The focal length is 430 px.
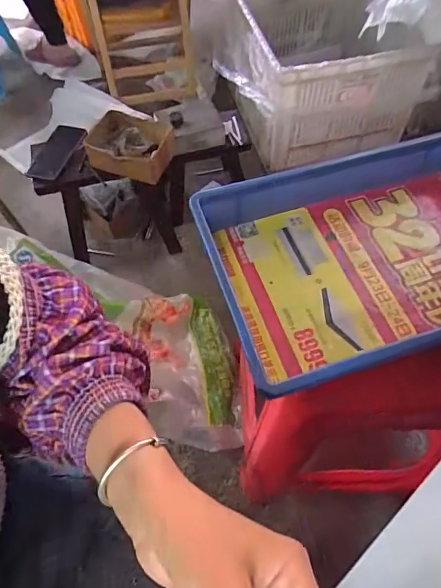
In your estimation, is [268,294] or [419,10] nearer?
[268,294]

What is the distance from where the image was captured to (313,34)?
1.748m

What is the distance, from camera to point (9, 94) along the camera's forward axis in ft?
4.804

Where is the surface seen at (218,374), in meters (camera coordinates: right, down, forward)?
(-0.005, 0.177, 0.951)

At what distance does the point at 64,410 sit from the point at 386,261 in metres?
0.457

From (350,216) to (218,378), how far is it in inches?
18.73

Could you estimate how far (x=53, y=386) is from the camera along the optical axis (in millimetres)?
289

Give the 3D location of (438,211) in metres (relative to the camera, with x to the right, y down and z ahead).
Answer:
(0.325, -0.123, 0.637)

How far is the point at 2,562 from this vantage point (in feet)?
1.246

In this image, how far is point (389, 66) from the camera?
1.072 meters

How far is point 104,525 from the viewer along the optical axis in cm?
41.4

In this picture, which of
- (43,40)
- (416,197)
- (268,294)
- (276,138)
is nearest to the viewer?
(268,294)

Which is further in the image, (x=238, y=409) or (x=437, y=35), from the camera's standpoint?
(x=437, y=35)

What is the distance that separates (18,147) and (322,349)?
50.22 inches

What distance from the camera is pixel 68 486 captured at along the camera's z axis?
42.7 cm

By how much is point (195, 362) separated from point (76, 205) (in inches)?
21.57

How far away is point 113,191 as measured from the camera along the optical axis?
1.128 metres

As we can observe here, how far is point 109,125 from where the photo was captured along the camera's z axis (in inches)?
37.51

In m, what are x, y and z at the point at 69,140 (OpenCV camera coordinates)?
(-0.341, -0.346, 0.964)

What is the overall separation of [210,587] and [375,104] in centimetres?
125.3

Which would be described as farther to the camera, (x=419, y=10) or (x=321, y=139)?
(x=321, y=139)

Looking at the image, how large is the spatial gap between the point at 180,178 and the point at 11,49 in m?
1.065

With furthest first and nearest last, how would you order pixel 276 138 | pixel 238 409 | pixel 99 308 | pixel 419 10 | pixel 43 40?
pixel 43 40, pixel 276 138, pixel 419 10, pixel 238 409, pixel 99 308
